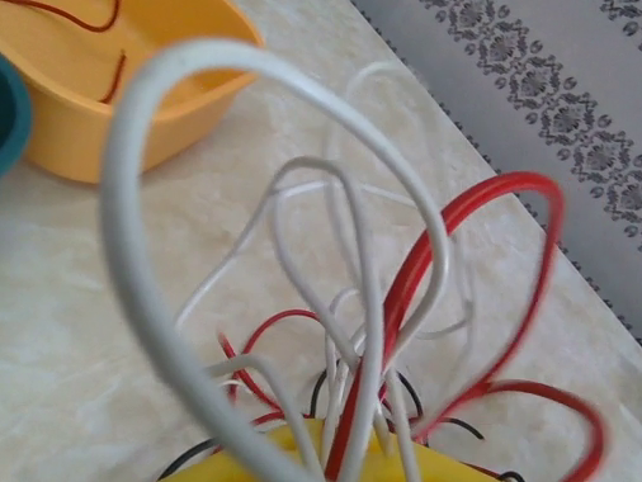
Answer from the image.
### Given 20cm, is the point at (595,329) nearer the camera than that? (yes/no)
no

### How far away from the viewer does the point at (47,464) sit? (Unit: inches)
7.3in

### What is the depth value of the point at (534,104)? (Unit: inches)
24.1in

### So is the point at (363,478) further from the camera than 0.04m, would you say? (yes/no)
yes

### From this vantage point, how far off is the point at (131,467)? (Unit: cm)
20.0cm

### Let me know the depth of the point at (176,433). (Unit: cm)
21.8cm

